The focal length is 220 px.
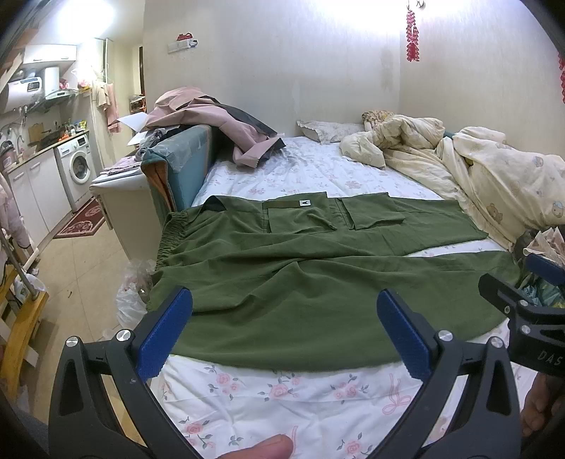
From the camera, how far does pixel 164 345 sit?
0.08 metres

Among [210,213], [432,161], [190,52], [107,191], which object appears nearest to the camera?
[210,213]

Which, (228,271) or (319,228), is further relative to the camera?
(319,228)

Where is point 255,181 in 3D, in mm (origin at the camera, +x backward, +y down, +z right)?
(-759, -163, -99)

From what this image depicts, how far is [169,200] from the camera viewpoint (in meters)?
0.45

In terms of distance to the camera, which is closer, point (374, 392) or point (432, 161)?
point (374, 392)

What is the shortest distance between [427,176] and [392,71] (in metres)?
1.26

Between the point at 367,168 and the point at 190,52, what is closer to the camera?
the point at 367,168

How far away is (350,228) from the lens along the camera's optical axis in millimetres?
524

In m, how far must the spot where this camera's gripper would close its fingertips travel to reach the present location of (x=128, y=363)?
0.10

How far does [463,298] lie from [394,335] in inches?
15.47

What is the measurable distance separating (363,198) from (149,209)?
2.302ft

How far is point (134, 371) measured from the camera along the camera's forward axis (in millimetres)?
47

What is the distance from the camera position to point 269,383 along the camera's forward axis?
22.6 centimetres

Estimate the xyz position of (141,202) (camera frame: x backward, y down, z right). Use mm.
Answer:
(-628, -83, -490)

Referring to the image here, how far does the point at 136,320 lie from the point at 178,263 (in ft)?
1.58

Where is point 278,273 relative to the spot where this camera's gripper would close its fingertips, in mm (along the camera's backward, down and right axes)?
(-237, 45, -9)

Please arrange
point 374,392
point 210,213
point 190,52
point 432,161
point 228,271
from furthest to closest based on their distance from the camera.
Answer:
point 190,52, point 432,161, point 210,213, point 228,271, point 374,392

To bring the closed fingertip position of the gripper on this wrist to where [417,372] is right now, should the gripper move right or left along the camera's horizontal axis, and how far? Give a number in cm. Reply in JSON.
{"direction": "right", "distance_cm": 5.4}

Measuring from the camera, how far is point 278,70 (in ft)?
4.19

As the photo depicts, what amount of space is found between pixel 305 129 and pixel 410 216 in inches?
44.53

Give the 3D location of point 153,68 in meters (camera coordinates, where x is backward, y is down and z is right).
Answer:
(-1.068, -1.174, -0.966)

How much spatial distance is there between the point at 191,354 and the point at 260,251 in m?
0.22

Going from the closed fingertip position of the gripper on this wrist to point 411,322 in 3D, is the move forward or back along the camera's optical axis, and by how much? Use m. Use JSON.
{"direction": "back", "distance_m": 0.055}

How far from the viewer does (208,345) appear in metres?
0.26

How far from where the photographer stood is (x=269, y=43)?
3.746 ft

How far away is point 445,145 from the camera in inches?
29.85
